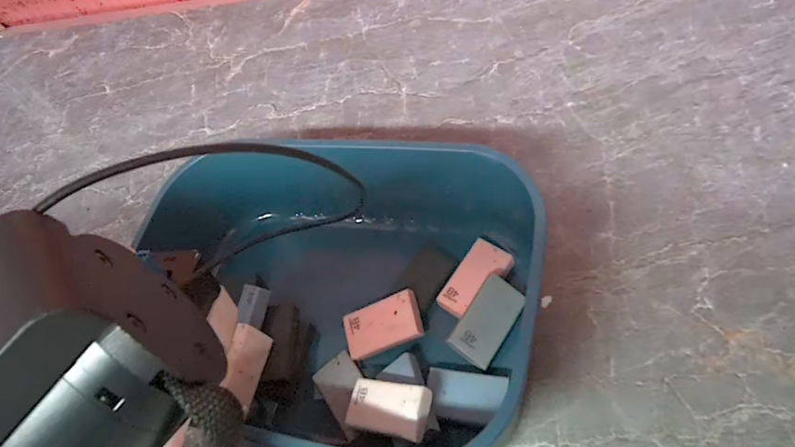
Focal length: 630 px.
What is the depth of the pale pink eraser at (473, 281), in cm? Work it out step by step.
Physical span: about 4.5 cm
Opposite edges: (451, 312), (499, 248)
Span in pixels = sqrt((499 - 451)^2 + (312 - 248)^2) = 80 px
Distance = focal length * physical span / span in pixels = 630 * 4.5 / 80 = 35.4 cm
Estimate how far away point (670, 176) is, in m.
0.370
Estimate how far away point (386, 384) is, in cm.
32.9
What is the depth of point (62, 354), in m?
0.151
